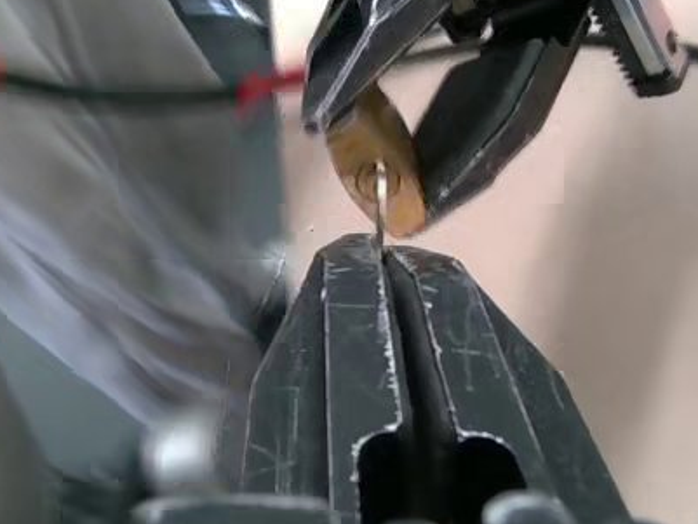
Is the spot at (100, 40) more remote from the camera than the spot at (651, 317)? yes
